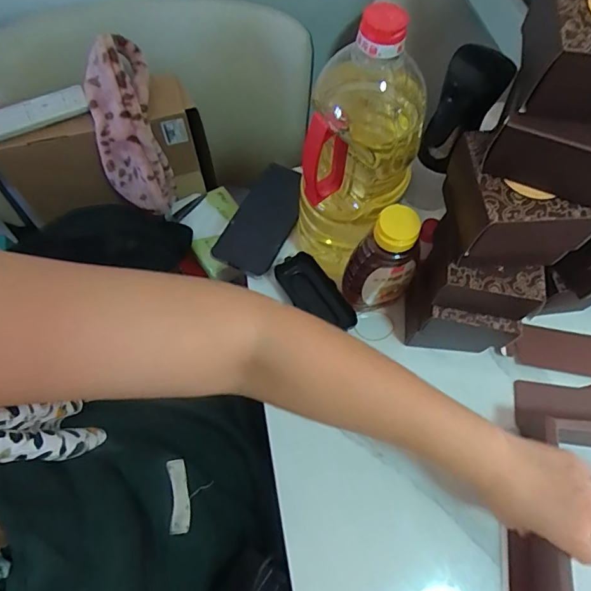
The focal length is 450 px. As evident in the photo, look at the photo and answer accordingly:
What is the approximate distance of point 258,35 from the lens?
665 millimetres

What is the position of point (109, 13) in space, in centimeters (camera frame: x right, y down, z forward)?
(-27.4, -41.5, 66.3)

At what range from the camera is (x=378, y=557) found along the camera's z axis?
0.454 meters

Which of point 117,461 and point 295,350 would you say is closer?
point 295,350

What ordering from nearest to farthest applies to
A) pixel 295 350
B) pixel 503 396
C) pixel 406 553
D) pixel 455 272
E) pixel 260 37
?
pixel 295 350
pixel 455 272
pixel 406 553
pixel 503 396
pixel 260 37

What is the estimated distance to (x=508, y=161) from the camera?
0.324 metres

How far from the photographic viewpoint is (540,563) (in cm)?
40.2

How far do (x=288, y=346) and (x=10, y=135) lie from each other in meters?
0.499

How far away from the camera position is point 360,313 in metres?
0.531

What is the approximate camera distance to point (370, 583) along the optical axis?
44.7cm

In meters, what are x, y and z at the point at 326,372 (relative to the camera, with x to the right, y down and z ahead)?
(0.023, 0.057, 0.332)

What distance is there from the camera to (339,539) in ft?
1.529

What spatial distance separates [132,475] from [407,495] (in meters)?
0.278

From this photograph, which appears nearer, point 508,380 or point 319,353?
point 319,353

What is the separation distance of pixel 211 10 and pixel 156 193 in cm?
30.1

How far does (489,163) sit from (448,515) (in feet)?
1.102

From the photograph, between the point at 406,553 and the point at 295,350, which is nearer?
the point at 295,350

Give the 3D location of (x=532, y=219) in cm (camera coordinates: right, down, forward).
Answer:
(16.8, -5.4, 32.2)

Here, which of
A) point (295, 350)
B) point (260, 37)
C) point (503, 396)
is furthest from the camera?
point (260, 37)

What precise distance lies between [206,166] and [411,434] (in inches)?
20.32

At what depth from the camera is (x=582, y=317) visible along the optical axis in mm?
535

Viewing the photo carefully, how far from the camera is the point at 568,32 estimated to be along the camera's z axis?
0.857 feet

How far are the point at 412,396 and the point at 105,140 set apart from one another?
489mm
